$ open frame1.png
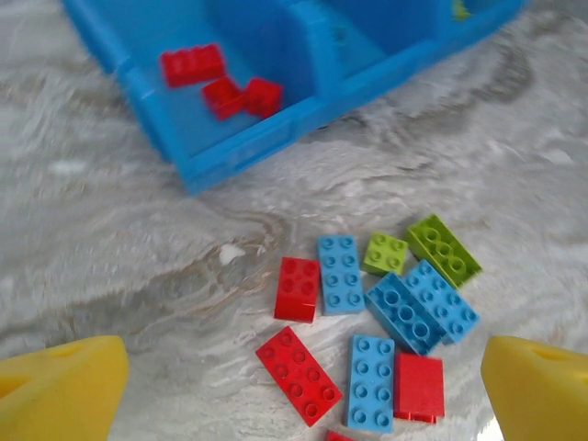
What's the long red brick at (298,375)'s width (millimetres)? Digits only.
32
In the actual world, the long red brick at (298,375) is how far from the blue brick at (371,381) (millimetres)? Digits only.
53
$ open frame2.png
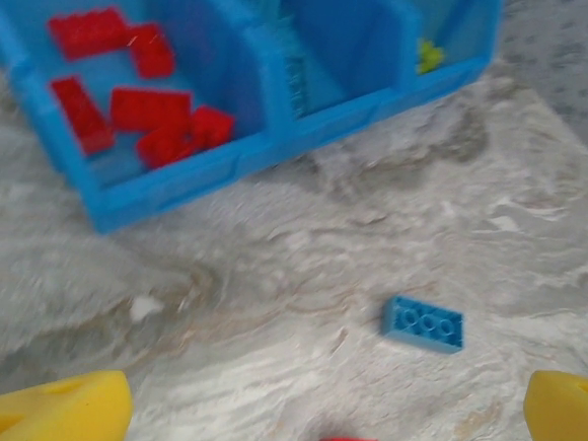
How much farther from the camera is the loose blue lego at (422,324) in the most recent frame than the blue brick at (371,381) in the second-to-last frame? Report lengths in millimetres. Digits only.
62
